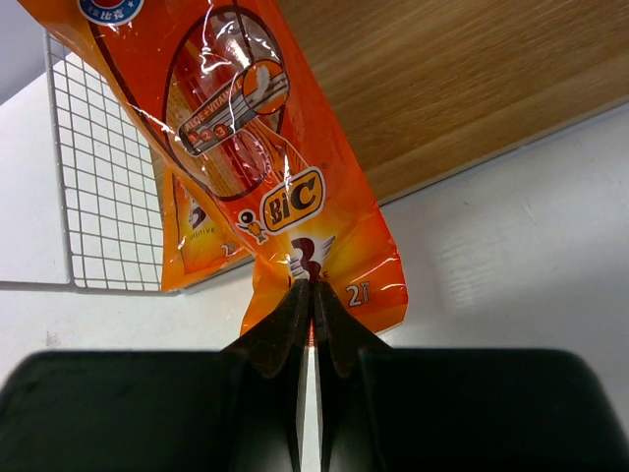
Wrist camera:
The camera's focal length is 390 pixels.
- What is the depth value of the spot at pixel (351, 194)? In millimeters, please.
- I'd estimate 140 mm.
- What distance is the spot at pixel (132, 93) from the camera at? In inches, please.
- Roughly 4.8 in.
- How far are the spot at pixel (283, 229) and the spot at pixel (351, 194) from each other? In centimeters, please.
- Somewhere around 2.8 cm.
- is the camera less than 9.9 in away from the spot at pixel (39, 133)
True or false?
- False.
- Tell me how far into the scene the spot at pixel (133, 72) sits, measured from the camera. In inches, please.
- Looks like 4.8 in.
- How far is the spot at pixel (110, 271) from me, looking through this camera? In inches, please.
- About 11.7 in.
